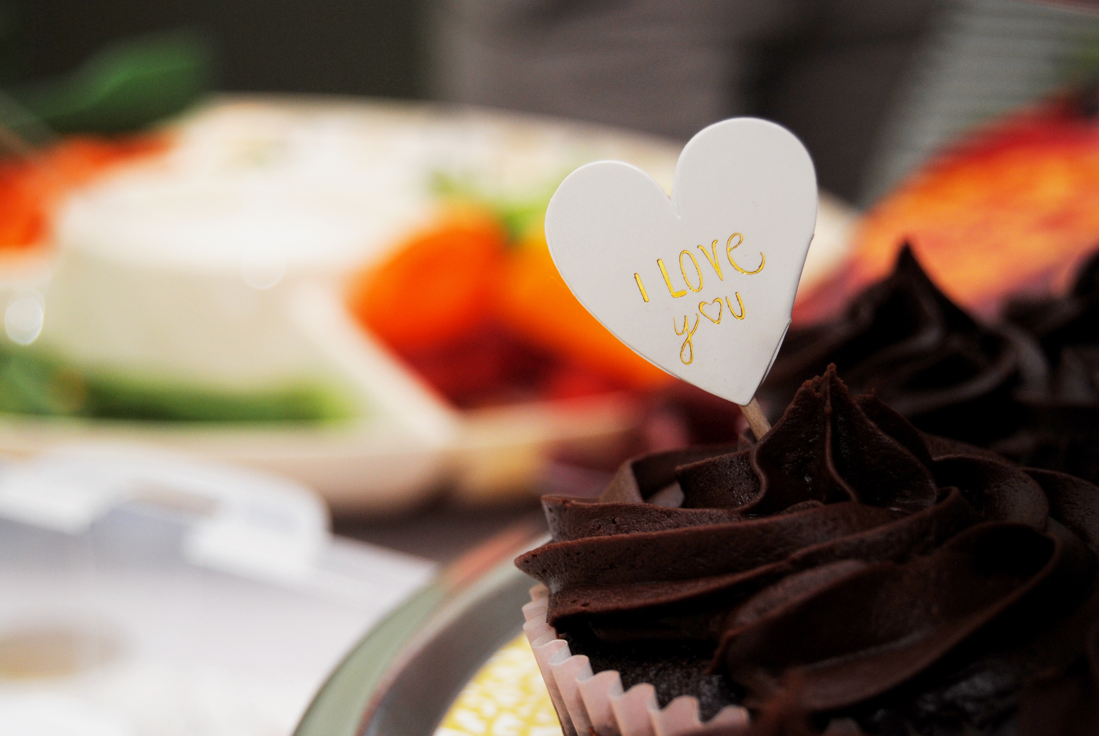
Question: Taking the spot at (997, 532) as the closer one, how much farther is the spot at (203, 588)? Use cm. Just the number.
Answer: 10.3

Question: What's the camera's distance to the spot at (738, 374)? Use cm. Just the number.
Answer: 20.3

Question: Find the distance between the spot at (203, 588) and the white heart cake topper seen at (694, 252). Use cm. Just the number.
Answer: 14.4

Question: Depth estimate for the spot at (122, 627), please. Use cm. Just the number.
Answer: 28.1

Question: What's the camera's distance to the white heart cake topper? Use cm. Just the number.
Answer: 19.9

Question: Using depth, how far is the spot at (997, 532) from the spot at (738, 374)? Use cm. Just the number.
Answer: 3.9

